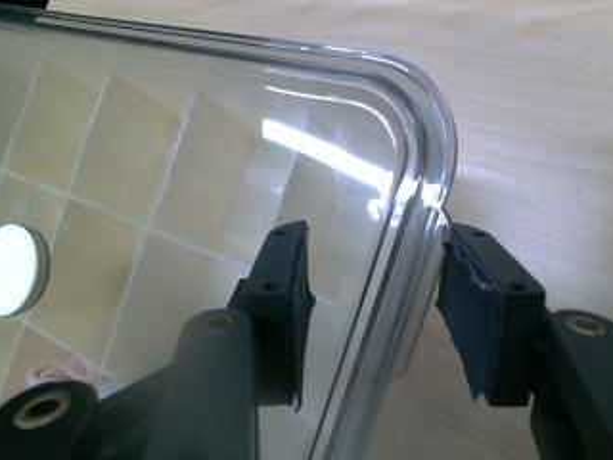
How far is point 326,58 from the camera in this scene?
108 mm

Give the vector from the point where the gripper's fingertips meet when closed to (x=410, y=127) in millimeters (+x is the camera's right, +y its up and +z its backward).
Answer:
(6, 29, 19)

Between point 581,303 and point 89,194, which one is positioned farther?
point 89,194

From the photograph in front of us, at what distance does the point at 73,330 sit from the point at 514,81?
0.767 feet

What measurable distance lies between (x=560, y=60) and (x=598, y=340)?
0.147 metres

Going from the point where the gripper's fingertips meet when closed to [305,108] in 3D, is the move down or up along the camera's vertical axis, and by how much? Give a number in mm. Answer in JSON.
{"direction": "up", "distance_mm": 53}

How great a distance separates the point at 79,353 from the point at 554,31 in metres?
0.251

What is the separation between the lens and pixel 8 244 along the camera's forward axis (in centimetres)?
17.2

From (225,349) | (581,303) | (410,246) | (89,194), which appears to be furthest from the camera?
(89,194)

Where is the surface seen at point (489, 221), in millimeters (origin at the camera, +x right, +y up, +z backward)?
(77, 4, -168)

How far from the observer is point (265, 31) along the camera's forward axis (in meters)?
0.233

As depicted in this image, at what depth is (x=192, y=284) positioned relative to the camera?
20.4cm

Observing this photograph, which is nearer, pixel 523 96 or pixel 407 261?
pixel 407 261

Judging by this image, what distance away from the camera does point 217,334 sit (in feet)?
0.228

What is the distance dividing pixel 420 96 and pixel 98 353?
0.179 metres

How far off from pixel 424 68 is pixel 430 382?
14.0cm

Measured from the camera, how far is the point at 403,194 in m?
0.090

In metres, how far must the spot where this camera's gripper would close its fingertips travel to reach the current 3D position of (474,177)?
0.087

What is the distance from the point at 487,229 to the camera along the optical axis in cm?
16.8

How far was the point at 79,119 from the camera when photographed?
0.245 m

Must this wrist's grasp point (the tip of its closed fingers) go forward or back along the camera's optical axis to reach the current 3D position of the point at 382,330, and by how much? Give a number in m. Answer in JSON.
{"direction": "back", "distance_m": 0.023}

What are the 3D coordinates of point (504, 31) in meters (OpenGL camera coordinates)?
(0.087, 0.087, -0.174)

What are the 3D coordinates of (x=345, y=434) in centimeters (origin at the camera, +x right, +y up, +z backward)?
(0.9, -4.3, -8.8)

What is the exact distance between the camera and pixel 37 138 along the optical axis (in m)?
0.241

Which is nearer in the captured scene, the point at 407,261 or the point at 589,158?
the point at 407,261

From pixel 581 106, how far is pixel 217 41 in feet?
0.462

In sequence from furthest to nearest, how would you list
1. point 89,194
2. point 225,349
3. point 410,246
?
point 89,194 > point 410,246 > point 225,349
